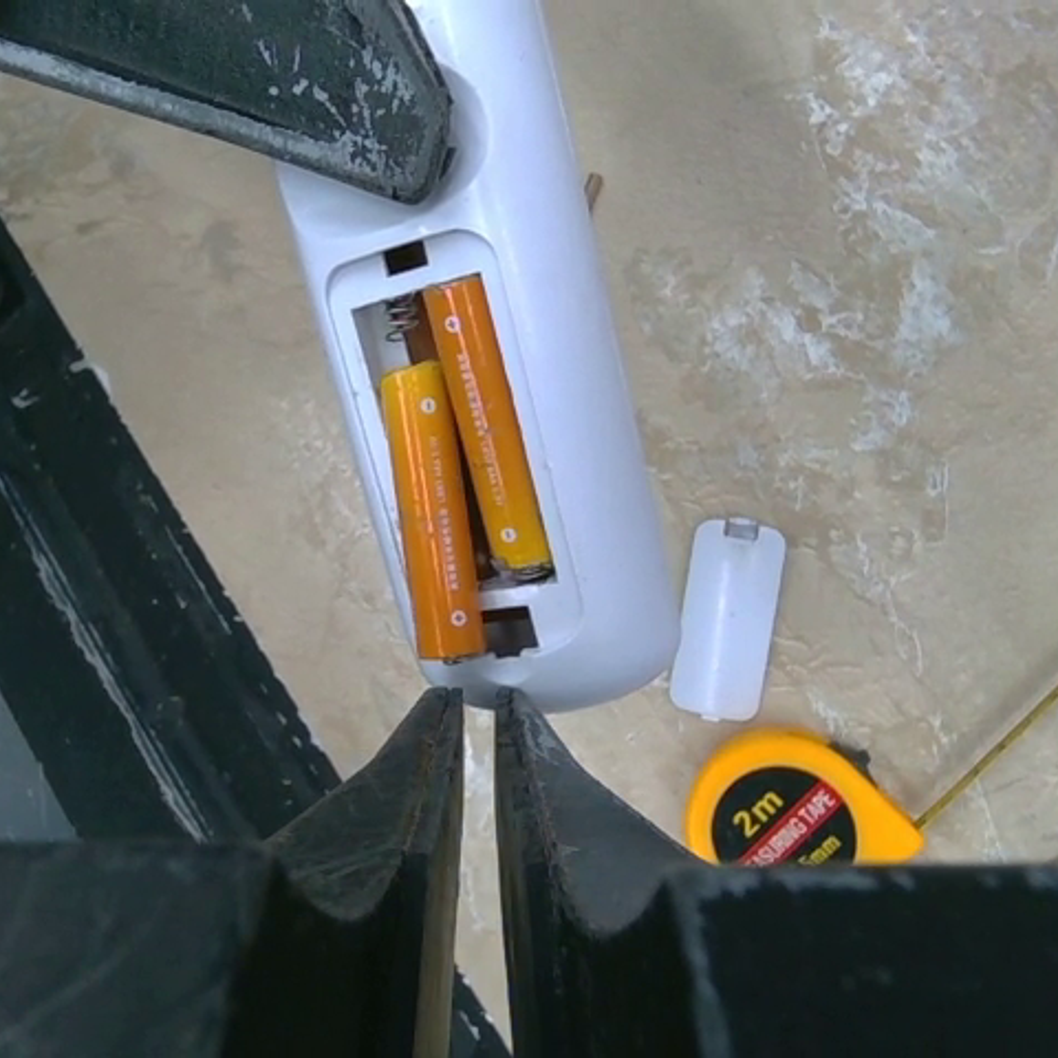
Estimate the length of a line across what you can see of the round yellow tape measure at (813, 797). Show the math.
Physical size ≈ 5.5 cm
Opposite edges: (691, 797), (889, 797)
Size in pixels = 889 - 691 = 198 px
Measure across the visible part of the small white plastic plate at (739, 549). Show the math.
Physical size ≈ 6.2 cm
Opposite edges: (711, 719), (744, 519)
Size in pixels = sqrt((744 - 711)^2 + (719 - 519)^2) = 203 px
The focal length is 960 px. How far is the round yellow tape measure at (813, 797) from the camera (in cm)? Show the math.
Depth = focal length * physical size / size in pixels = 960 * 5.5 / 198 = 26.7 cm
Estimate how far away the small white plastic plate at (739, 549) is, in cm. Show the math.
Depth = focal length * physical size / size in pixels = 960 * 6.2 / 203 = 29.3 cm
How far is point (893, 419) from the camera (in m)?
0.281
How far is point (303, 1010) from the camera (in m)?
0.044
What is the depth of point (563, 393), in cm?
13.2
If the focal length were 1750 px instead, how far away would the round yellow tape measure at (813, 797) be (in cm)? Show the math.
Depth = focal length * physical size / size in pixels = 1750 * 5.5 / 198 = 48.6 cm
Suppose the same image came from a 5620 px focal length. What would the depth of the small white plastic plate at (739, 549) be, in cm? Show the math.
Depth = focal length * physical size / size in pixels = 5620 * 6.2 / 203 = 171.6 cm
